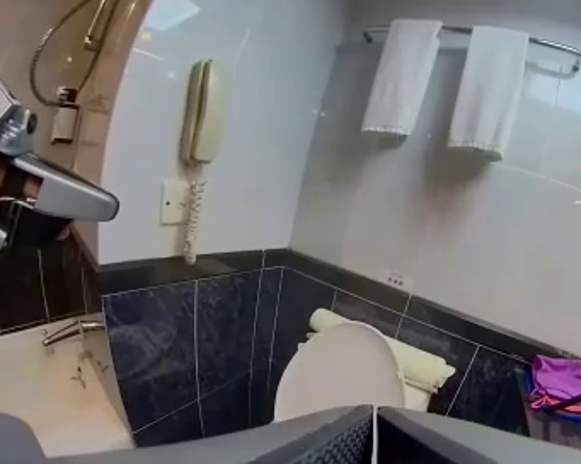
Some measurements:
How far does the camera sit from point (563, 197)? Roughly 39.0 cm.
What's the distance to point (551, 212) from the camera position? Roughly 40.9 cm.
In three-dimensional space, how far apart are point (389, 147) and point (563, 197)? Roughly 48.3 cm.
